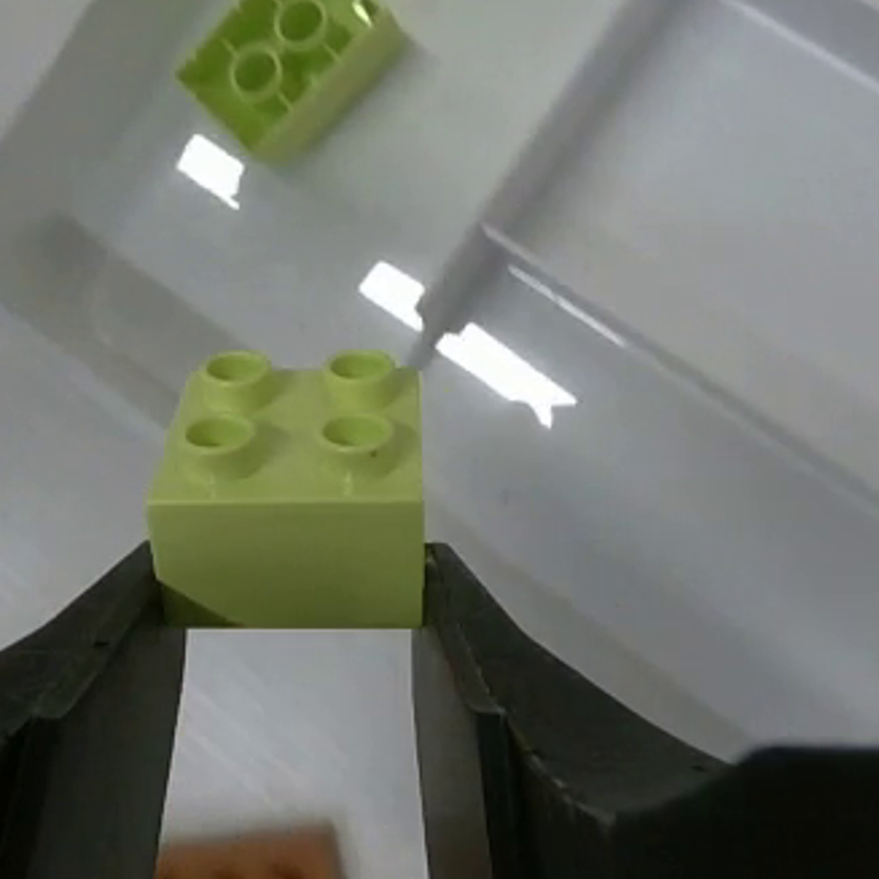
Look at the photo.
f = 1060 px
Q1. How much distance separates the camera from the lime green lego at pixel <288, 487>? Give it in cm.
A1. 11.9 cm

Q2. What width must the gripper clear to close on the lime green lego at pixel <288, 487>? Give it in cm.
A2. 3.1 cm

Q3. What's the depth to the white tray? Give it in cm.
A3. 24.3 cm

